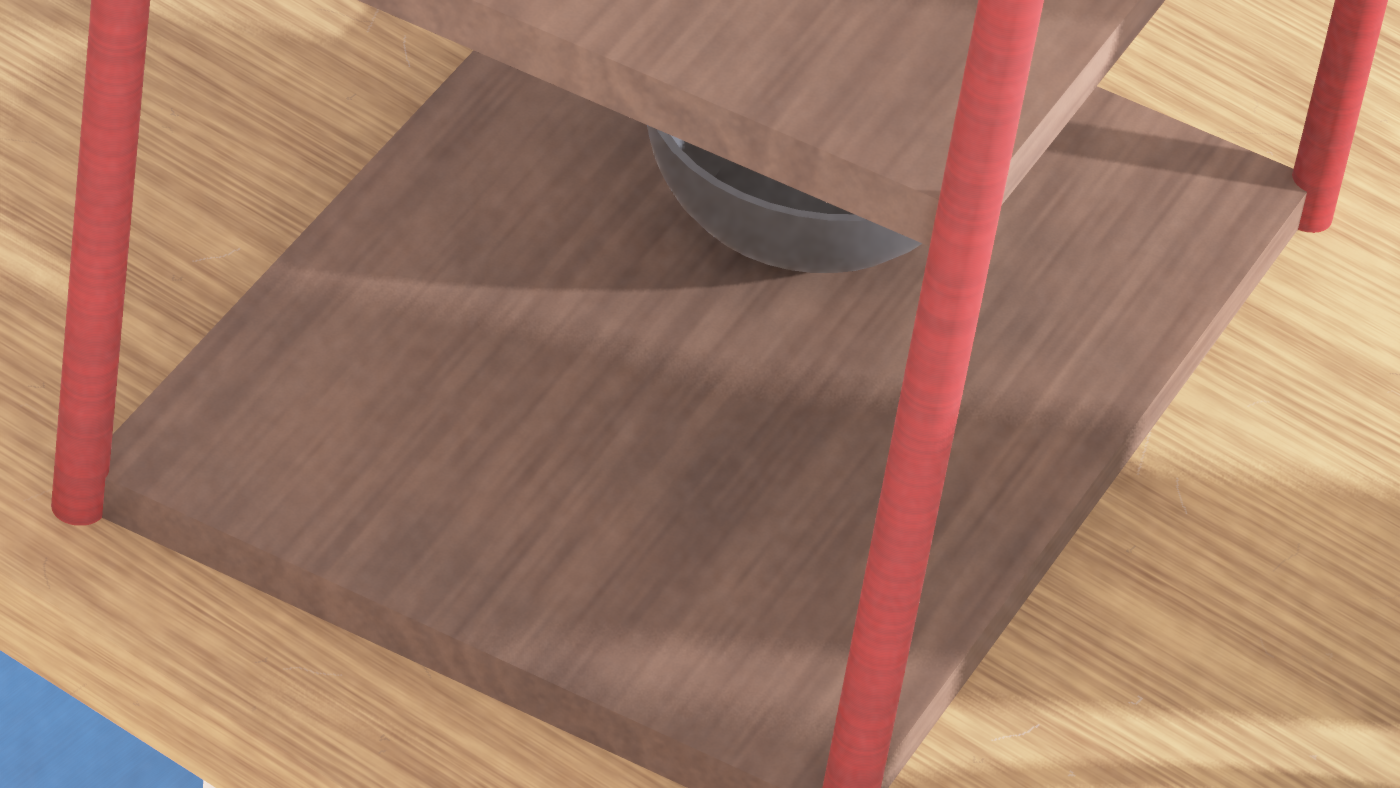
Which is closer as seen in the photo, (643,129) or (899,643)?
(899,643)

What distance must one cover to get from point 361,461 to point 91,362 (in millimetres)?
96

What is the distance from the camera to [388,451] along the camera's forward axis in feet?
6.086

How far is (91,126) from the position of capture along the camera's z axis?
5.711 ft

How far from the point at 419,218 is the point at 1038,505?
214mm

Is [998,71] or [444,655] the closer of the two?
[998,71]

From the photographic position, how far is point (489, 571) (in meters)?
1.823

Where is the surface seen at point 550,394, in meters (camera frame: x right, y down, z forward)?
(-0.044, 0.000, 1.883)

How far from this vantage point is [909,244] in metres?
1.913

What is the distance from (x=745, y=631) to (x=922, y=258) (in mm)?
181

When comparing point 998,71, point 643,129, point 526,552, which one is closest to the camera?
point 998,71

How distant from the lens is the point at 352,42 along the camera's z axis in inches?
79.49

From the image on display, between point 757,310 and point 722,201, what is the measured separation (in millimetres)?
43

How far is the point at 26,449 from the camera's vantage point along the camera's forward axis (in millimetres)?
1860

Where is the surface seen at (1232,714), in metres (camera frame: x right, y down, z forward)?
(0.155, 0.093, 1.840)

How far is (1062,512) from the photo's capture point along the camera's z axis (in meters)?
1.872

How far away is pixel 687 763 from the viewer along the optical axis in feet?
5.855

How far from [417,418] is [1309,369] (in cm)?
28.7

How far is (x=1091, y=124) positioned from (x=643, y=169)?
0.490 feet

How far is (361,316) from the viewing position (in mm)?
1898

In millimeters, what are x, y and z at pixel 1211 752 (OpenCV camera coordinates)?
(148, 103, 1828)

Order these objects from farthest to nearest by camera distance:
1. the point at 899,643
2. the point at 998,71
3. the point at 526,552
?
1. the point at 526,552
2. the point at 899,643
3. the point at 998,71

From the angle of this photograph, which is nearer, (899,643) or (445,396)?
(899,643)
